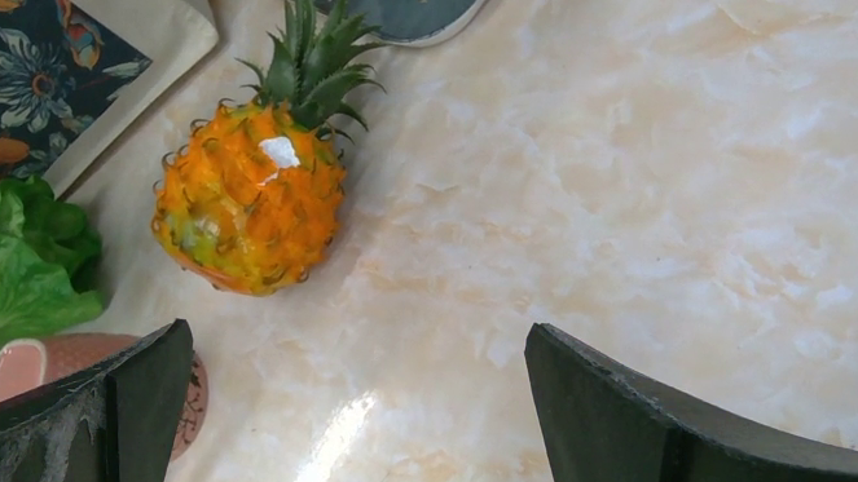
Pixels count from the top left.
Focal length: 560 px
In the camera's view, should the gripper head left or right to get from the pink mug to the pineapple?
right
If the gripper slid straight sideways into the pink mug, which side of the pink mug, as the camera sees it, would not take the hit, right or left?
left
If the gripper moved a little to the left in this view, would it get closer to the pineapple?
yes
Sweeping your gaze down the frame from its upper edge, which would you notice first, the pineapple or the pink mug?
the pineapple
